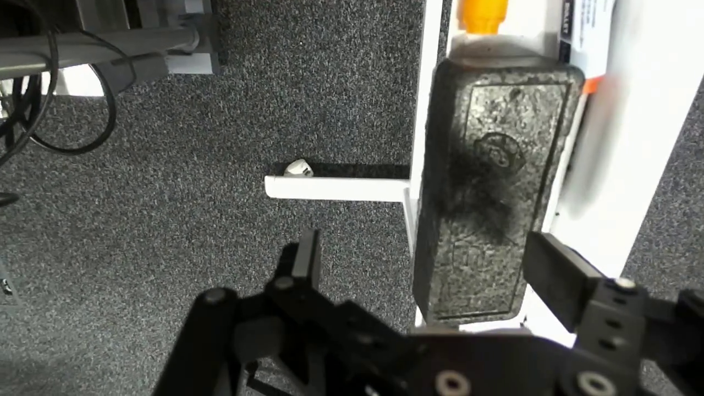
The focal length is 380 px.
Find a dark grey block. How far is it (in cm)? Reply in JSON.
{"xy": [502, 103], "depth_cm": 14.0}
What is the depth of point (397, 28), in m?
0.872
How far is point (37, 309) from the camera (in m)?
1.354
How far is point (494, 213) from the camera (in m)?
0.162
